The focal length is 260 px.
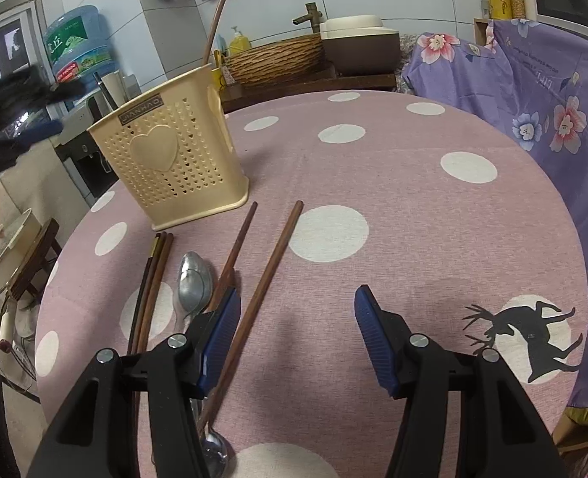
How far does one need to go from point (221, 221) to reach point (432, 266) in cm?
21.5

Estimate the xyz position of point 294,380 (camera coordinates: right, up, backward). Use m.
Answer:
(0.000, -0.088, -0.144)

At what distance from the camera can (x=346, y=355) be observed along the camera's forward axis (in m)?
0.148

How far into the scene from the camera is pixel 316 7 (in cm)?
74.1

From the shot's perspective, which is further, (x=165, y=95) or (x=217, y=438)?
(x=165, y=95)

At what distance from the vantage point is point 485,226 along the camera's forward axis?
182mm

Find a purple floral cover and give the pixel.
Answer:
(549, 80)

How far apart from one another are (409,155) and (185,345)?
1.003 feet

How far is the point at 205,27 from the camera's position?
2.978 feet

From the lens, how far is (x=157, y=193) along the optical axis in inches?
10.46

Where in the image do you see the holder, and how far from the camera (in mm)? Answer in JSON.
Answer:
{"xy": [171, 164], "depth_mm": 238}

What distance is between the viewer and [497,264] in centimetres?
15.4

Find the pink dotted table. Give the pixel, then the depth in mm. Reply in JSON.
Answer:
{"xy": [423, 227], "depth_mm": 202}

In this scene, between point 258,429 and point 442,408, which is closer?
point 442,408

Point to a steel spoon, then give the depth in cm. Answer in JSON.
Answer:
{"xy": [194, 281], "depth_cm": 20.1}

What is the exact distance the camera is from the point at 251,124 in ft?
1.599

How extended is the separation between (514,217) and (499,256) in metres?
0.057

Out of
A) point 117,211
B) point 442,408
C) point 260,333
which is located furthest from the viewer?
point 117,211

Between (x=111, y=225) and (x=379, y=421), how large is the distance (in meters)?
0.440

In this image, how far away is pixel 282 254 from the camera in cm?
22.1

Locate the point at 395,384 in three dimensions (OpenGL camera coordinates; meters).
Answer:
(0.030, -0.044, -0.065)
